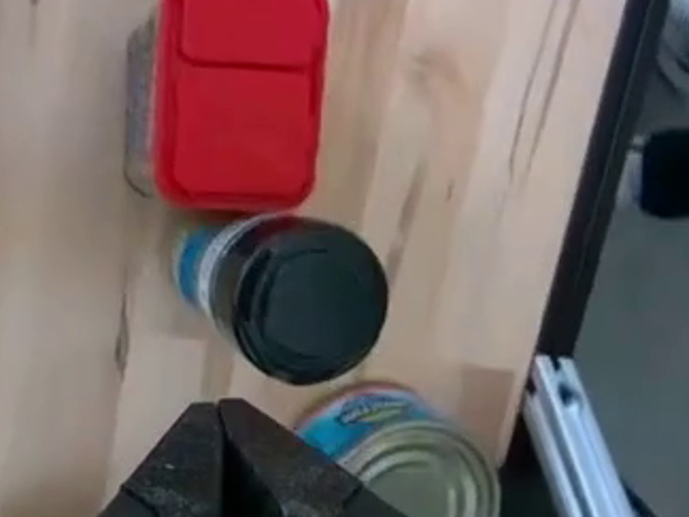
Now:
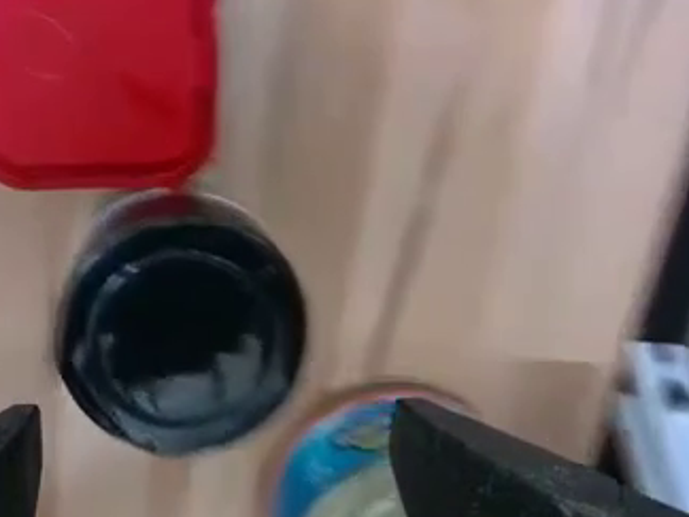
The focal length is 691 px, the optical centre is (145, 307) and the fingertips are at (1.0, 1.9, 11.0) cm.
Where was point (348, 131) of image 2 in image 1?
[348, 191]
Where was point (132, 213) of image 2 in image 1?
[271, 226]
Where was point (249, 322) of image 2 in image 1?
[363, 302]
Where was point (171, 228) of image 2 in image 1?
[315, 234]
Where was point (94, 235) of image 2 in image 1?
[233, 242]
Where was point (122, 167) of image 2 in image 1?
[256, 196]
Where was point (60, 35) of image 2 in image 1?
[225, 108]
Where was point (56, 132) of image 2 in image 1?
[217, 171]
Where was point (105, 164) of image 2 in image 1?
[245, 193]
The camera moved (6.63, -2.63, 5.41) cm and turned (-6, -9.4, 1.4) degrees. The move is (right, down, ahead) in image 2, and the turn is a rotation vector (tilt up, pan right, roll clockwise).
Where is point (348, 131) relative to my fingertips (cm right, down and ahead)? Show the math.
In image 1: (348, 191)
Lens distortion: small
Without the rotation = (348, 191) rotated by (6, 9.4, -1.4) degrees = (482, 98)
Disparity in x = 482 - 348 = 134 px
Pixels from centre = 482 - 145 = 337 px
Depth = (focal length * move right - pixels from centre * move ahead) / disparity = (691 * 6.63 - 337 * 5.41) / 134 = (4581.33 - 1823.17) / 134 = 2758.16 / 134 = 20.6 cm
Right of the camera = (x - centre x) * depth / focal length = (348 - 145) * 20.6 / 691 = 6.1 cm
Down from the camera = (y - centre y) * depth / focal length = (131 - 307) * 20.6 / 691 = -5.2 cm
From the fingertips = (right, down, depth) - fingertips = (6.1, -5.2, 20.6) - (1.0, 1.9, 11.0) = (5.1, -7.1, 9.6) cm
Between the fingers? no
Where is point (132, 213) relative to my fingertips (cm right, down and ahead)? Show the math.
In image 1: (271, 226)
Lens distortion: small
Without the rotation = (271, 226) rotated by (6, 9.4, -1.4) degrees = (393, 141)
Disparity in x = 393 - 132 = 261 px
Pixels from centre = 393 - 145 = 248 px
Depth = (focal length * move right - pixels from centre * move ahead) / disparity = (691 * 6.63 - 248 * 5.41) / 261 = (4581.33 - 1341.68) / 261 = 3239.65 / 261 = 12.4 cm
Right of the camera = (x - centre x) * depth / focal length = (132 - 145) * 12.4 / 691 = -0.2 cm
Down from the camera = (y - centre y) * depth / focal length = (213 - 307) * 12.4 / 691 = -1.7 cm
From the fingertips = (right, down, depth) - fingertips = (-0.2, -1.7, 12.4) - (1.0, 1.9, 11.0) = (-1.2, -3.6, 1.4) cm
Between the fingers? no
